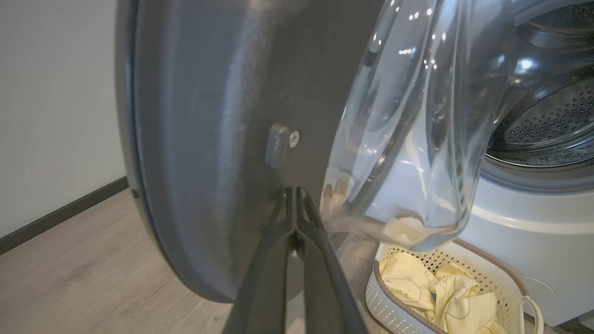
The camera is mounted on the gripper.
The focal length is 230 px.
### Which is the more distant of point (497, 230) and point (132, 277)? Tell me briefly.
Of point (497, 230) and point (132, 277), the camera is farther from point (132, 277).

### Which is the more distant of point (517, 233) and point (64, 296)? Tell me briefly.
Of point (517, 233) and point (64, 296), the camera is farther from point (64, 296).

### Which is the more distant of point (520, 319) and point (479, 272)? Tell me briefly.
Of point (520, 319) and point (479, 272), the camera is farther from point (479, 272).

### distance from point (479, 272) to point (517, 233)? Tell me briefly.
Measured in 3D, the distance from point (479, 272) to point (517, 233) is 126 mm.

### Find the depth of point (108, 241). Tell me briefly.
The range from the camera to point (108, 241) is 638 mm.

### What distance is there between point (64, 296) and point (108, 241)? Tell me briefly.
Point (64, 296) and point (108, 241) sit about 161 mm from each other.

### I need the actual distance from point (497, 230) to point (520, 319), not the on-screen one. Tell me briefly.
Measured in 3D, the distance from point (497, 230) to point (520, 319) is 162 mm.

